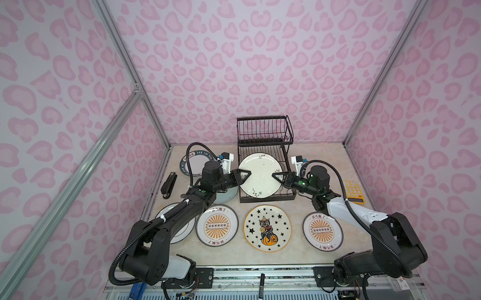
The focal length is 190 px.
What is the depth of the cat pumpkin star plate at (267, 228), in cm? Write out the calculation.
Opposite edges: (243, 228), (291, 228)
Physical size: about 22.0 cm
Apparent size = 291 - 243 = 48 px
Depth = focal length * physical size / apparent size = 190 * 22.0 / 48 = 87.1 cm
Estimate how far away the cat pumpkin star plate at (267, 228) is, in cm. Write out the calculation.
Opposite edges: (267, 205), (267, 251)
Physical size: about 21.1 cm
Apparent size = 251 - 205 = 46 px
Depth = focal length * physical size / apparent size = 190 * 21.1 / 46 = 87.2 cm
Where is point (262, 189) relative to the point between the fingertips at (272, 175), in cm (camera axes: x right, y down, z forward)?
-4.6, 5.7, -2.5
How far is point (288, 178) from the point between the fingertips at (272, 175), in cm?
7.9
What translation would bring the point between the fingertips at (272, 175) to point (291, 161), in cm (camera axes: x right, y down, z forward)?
7.7, -5.9, -2.6
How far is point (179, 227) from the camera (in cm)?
51.6
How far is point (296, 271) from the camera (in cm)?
77.6
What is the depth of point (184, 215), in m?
0.524
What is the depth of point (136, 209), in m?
0.947
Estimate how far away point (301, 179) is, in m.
0.745
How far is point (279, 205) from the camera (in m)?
0.956
